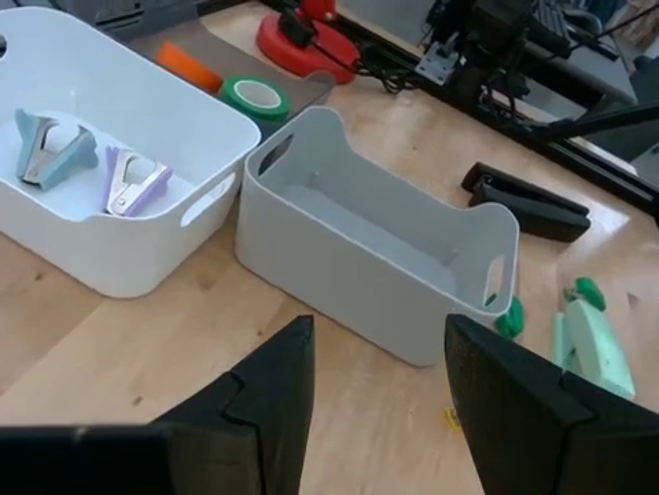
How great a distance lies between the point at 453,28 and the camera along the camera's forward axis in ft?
2.599

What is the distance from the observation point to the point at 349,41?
63.4 centimetres

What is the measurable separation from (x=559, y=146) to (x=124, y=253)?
2.218 feet

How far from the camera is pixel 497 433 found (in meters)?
0.077

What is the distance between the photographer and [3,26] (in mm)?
308

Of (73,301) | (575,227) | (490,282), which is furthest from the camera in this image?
(575,227)

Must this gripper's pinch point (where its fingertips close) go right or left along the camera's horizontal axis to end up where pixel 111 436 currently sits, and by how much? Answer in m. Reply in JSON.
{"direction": "left", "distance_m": 0.029}

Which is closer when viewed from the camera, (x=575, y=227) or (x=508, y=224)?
(x=508, y=224)

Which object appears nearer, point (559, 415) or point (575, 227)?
point (559, 415)

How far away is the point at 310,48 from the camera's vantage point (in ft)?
1.908

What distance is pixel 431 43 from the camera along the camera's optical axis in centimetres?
80.6

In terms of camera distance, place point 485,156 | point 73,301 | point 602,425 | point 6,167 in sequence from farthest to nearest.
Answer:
1. point 485,156
2. point 6,167
3. point 73,301
4. point 602,425

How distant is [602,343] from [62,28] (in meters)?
0.475

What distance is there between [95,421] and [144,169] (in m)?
0.184

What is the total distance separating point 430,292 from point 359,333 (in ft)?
0.244

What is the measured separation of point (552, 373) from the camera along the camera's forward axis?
72 mm

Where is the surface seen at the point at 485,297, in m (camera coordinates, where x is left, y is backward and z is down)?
(-0.117, -0.331, 0.038)

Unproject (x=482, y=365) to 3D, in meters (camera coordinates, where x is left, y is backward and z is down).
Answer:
(-0.029, -0.082, 0.022)

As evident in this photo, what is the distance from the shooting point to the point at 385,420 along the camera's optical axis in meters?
0.288

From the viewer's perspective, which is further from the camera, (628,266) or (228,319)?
(628,266)

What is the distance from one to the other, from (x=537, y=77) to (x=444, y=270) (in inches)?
29.64

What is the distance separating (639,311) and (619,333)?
2.63 inches

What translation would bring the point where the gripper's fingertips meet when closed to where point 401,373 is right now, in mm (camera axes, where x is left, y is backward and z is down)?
(-40, -208, 70)

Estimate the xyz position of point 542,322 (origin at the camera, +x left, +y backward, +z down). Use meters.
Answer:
(-0.201, -0.413, 0.071)

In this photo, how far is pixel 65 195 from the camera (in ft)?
1.026

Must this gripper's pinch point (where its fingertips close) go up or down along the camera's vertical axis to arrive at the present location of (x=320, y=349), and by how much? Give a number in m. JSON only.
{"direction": "down", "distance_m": 0.051}

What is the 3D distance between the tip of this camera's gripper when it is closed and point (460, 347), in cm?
2.3
